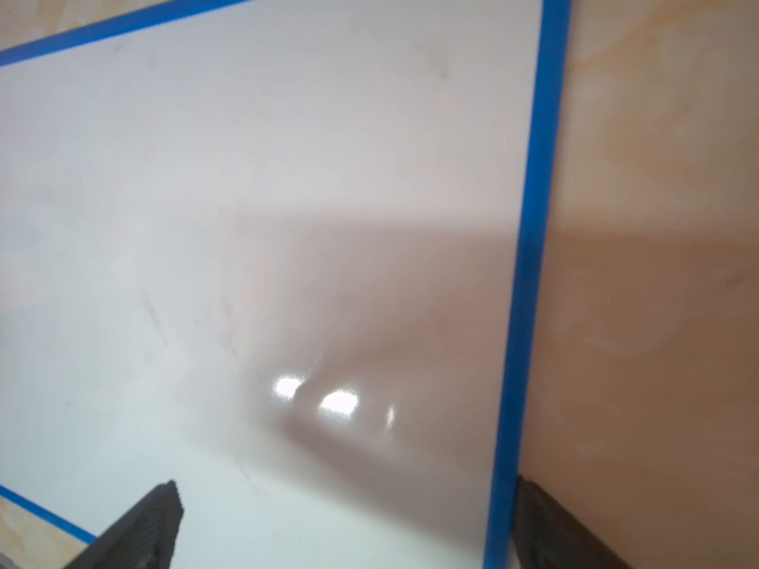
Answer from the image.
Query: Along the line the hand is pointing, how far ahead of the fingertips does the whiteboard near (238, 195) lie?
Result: I'd say 57 millimeters.
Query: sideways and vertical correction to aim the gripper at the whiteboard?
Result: That's 34 millimeters to the left and 67 millimeters up.
